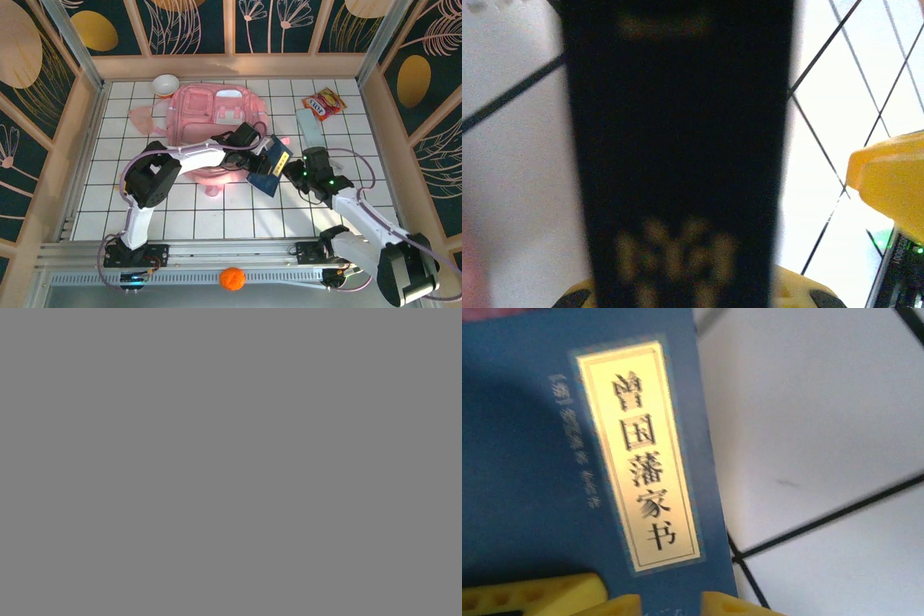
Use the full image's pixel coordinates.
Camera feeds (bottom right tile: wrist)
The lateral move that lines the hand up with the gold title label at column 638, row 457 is 1.1 cm to the left.
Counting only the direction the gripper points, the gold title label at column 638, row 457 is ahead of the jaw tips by 4.5 cm.
